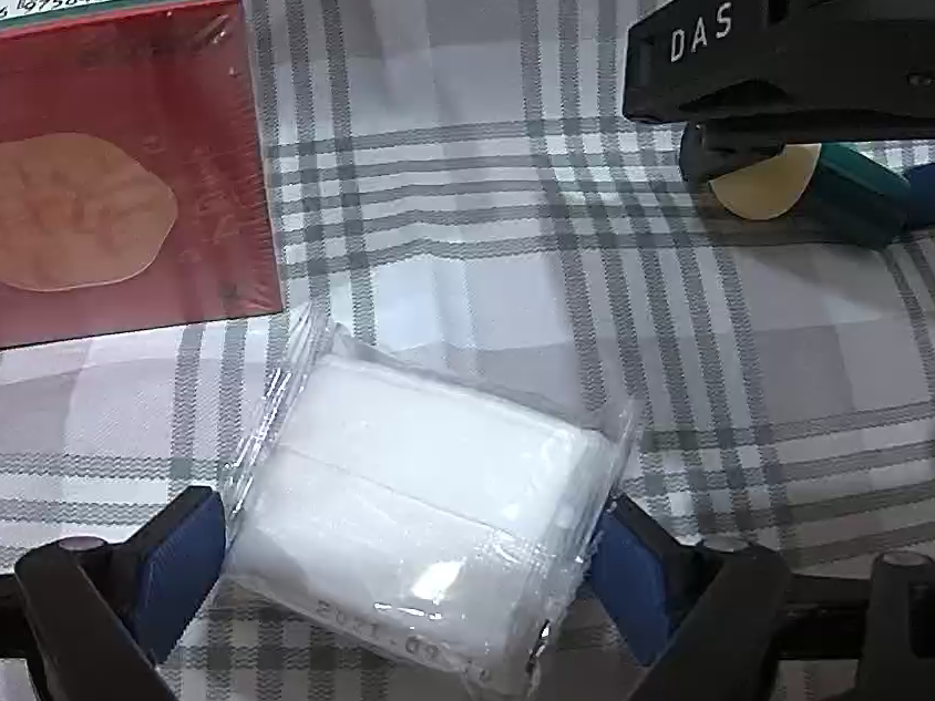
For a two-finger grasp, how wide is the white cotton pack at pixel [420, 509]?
Roughly 6.1 cm

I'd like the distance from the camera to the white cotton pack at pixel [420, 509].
Roughly 14.1 cm

